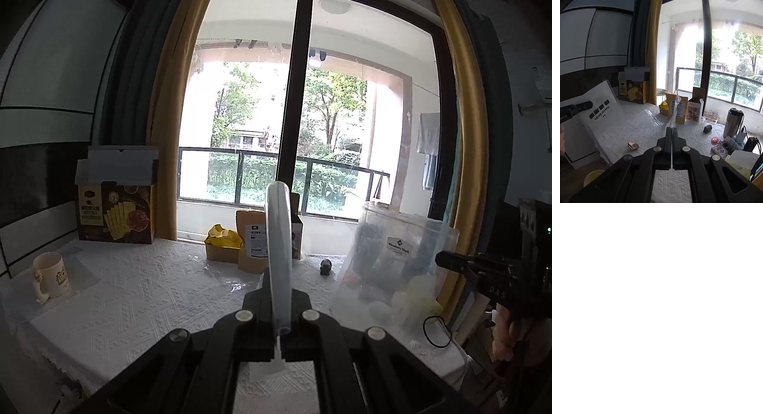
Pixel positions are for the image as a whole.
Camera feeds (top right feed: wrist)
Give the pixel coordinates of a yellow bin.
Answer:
(593,176)

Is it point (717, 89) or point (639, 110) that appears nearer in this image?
point (639, 110)

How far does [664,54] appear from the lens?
2.25 meters

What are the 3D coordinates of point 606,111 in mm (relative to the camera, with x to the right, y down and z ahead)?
(-153, 25, 235)

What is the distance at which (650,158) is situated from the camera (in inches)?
2.59

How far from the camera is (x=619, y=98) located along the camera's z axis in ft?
3.26

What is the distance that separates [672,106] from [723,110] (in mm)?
1791

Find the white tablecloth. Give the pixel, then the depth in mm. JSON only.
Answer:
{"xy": [641, 129], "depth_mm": 527}

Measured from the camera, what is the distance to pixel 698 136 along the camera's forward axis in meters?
0.46

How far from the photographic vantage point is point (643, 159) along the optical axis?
0.208 ft

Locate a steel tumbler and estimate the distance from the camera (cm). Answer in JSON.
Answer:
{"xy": [733, 123], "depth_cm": 36.9}

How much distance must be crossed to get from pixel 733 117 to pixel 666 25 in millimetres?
2393

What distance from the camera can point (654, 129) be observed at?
20.99 inches

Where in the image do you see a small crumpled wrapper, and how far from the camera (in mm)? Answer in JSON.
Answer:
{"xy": [633, 145], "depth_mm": 368}

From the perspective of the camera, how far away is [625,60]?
3.426 ft

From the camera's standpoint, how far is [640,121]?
619mm

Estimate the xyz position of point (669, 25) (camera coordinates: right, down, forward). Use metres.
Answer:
(0.121, -1.818, 1.754)

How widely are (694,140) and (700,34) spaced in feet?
7.33

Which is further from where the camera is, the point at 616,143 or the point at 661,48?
the point at 661,48

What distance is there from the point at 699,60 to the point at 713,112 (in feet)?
4.12

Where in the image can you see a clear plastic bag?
(675, 109)

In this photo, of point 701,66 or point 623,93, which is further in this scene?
point 701,66

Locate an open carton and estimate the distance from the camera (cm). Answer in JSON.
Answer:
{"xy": [694, 109], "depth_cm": 58.0}
